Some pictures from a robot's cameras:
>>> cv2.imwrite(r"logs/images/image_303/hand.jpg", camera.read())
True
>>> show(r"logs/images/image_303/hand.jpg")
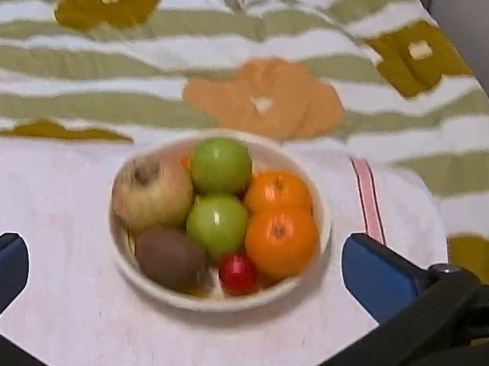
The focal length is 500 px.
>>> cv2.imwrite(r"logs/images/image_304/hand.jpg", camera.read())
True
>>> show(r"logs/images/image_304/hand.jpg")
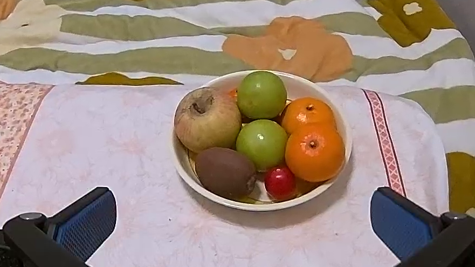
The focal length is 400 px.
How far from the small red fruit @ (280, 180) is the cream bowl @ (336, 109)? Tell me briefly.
Roughly 121 mm.

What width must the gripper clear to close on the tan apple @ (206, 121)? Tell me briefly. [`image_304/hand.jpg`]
74 mm, roughly.

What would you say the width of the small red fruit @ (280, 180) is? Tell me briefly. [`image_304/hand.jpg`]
Best guess: 34 mm.

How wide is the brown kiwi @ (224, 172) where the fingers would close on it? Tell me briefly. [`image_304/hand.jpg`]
About 49 mm.

